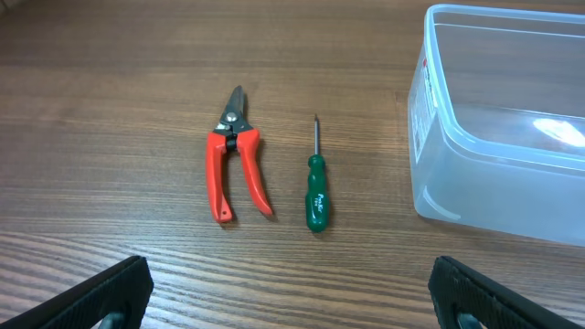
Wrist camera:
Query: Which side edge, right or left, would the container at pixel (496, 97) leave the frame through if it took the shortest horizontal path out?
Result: right
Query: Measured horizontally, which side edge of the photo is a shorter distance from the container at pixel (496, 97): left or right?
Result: right
